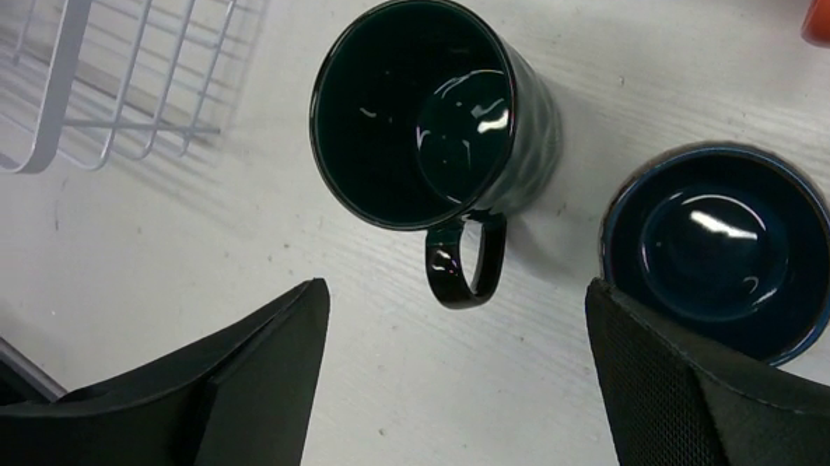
Query: Viewed in portrait after a clockwise quarter-turn, does the dark teal cup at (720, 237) lie toward the bottom or top?
Result: Bottom.
Query: If the dark teal cup were slid straight up to the top edge of the photo, would it still be in the right half?
Result: Yes.
